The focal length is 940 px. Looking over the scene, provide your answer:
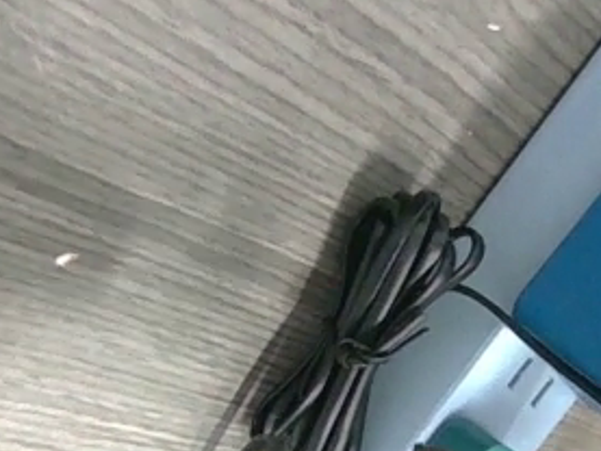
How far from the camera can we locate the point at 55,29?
0.458 ft

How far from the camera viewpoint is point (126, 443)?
0.179 m

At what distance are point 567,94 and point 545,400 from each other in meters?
0.069

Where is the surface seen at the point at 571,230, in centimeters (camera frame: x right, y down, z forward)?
(5.4, 0.1, 18.3)

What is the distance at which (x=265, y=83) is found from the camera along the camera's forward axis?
164mm

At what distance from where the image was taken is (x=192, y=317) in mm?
175

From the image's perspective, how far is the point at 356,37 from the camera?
0.171m

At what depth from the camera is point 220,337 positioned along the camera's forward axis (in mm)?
181

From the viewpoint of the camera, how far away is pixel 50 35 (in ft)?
0.459

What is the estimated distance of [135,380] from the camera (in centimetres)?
17.3

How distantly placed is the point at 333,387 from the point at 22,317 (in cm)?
6.1

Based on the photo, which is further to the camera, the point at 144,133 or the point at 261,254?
the point at 261,254

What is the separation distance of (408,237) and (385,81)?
2.9 cm

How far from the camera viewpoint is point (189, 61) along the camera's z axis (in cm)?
15.4

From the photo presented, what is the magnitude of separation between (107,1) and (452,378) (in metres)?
0.098

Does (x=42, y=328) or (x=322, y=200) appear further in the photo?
(x=322, y=200)

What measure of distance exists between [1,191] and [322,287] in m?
0.071

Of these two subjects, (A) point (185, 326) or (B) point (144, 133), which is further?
(A) point (185, 326)

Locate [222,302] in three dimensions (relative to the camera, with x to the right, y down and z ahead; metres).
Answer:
(-0.014, 0.015, 0.178)

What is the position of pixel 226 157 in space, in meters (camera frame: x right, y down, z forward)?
(-0.012, -0.011, 0.165)
